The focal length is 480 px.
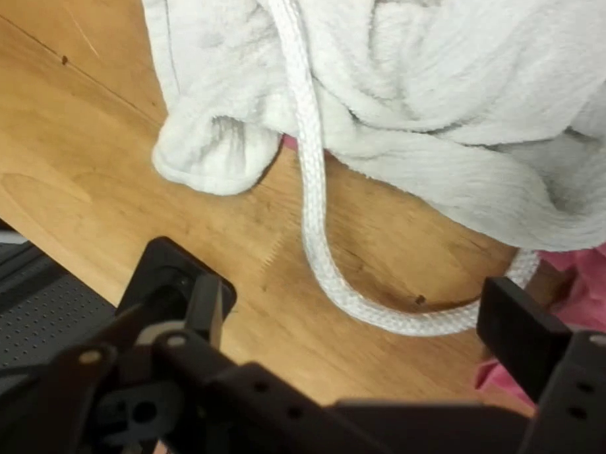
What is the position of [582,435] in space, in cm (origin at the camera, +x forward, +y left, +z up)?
(8.2, -4.4, -3.3)

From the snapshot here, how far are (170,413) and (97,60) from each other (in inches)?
11.49

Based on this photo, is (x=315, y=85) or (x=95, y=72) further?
(x=95, y=72)

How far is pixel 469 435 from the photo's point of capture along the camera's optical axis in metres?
0.090

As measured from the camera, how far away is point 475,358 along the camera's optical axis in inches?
11.95

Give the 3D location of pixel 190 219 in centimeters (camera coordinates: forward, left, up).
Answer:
(33.8, 8.0, 0.6)

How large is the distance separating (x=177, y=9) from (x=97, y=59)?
7.8 cm

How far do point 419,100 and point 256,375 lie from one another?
0.195 metres

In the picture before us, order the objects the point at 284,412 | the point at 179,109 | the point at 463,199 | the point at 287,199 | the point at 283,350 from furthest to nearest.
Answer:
the point at 283,350 > the point at 287,199 > the point at 179,109 > the point at 463,199 > the point at 284,412

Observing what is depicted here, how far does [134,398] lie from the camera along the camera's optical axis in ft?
0.351

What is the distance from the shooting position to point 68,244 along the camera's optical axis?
0.377 metres

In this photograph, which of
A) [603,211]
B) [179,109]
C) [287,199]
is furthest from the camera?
[287,199]

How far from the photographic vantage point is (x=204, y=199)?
331mm

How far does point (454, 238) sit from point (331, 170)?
0.270ft

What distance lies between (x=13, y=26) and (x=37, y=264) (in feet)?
2.961

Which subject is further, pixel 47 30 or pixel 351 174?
pixel 47 30

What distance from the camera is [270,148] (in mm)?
302

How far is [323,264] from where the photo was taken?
28.9 centimetres

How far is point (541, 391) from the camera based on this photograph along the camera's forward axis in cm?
13.5

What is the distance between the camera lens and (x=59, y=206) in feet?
1.215

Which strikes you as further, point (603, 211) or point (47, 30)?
point (47, 30)

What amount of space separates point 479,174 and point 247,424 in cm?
20.1

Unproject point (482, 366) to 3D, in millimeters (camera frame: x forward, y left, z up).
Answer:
(302, -107, -84)
